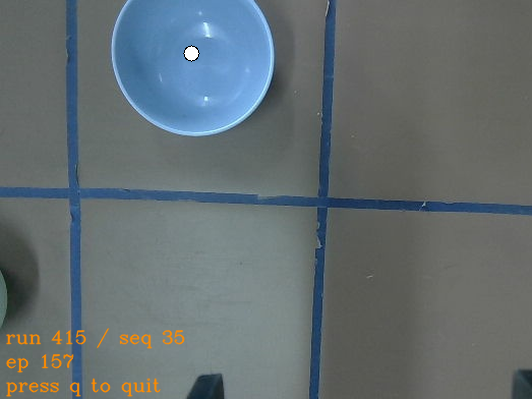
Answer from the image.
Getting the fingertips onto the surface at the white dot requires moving 14cm left, 17cm up and 30cm forward.
